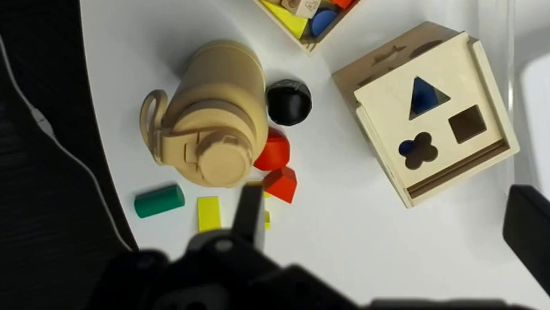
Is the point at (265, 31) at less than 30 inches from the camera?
yes
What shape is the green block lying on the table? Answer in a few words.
A cylinder-like rod
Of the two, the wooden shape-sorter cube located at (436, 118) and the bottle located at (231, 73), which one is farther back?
the wooden shape-sorter cube
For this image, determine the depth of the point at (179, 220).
around 24.9 inches
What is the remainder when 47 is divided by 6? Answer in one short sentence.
The remainder is 5, since 6 times 7 is 42.
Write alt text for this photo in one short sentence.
A robot gripper's view of a white table with a tan bottle, colorful blocks and a wooden shape sorter.
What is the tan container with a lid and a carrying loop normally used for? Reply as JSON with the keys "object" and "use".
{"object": "bottle", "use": "holding and carrying drinks"}
